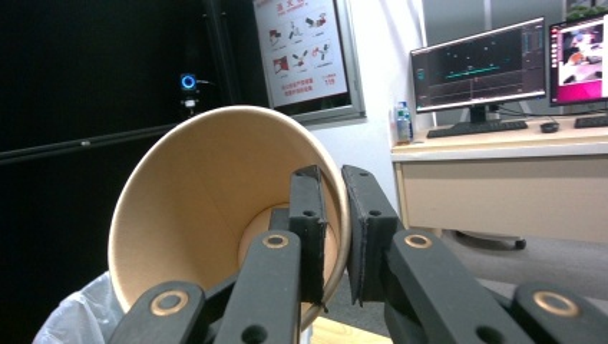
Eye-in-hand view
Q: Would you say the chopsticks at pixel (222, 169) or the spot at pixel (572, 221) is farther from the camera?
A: I can't spot any chopsticks.
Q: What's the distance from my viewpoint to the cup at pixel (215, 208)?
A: 17.2 cm.
